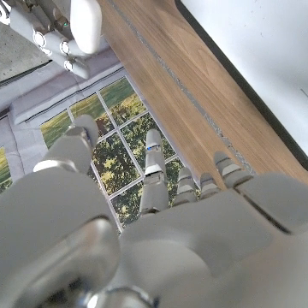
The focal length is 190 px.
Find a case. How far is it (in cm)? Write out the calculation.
Location: (86, 22)
Edge pixels: (70, 26), (101, 26)
Apparent span = 101 - 70 = 31 px
Real span ≈ 3.2 cm
Distance from the camera = focal length * real span / apparent span = 190 * 3.2 / 31 = 19.6 cm
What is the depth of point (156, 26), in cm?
36.6
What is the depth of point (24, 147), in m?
0.696
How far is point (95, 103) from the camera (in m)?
0.729
